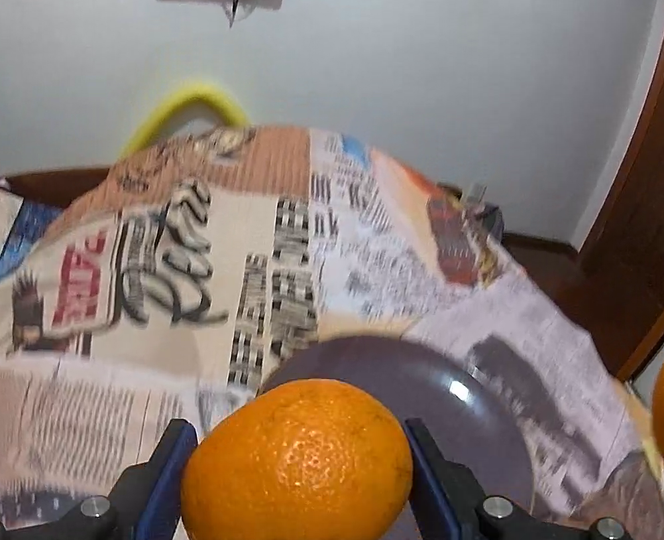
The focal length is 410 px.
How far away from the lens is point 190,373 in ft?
0.836

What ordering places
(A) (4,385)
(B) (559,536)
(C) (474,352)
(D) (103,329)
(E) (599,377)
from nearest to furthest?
(B) (559,536) < (A) (4,385) < (D) (103,329) < (C) (474,352) < (E) (599,377)

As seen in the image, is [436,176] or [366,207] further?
[436,176]

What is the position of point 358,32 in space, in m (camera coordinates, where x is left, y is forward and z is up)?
(-0.111, 1.299, 0.862)

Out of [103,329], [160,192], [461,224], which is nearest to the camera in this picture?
[103,329]

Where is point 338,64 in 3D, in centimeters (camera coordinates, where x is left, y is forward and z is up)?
(-3.7, 135.7, 75.1)

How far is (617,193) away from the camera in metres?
1.849

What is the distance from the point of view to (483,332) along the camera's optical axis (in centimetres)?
37.6

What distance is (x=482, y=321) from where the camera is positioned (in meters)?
0.396

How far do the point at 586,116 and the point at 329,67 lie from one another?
4.490 ft

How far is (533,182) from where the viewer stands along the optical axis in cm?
189.4

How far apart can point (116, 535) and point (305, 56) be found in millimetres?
1493

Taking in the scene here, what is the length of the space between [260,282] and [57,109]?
1.303 m

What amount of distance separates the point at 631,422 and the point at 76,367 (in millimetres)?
530

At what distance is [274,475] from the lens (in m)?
0.071

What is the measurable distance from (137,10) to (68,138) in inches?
20.68

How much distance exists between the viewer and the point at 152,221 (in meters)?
0.405

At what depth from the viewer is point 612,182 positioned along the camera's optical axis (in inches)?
74.13

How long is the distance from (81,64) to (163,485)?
1.501 metres

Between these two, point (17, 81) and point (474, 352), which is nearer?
point (474, 352)

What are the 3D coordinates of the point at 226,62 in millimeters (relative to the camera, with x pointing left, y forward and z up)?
(342, 1250, 727)

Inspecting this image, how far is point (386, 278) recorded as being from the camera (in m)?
0.442

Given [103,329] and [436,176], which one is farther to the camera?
[436,176]
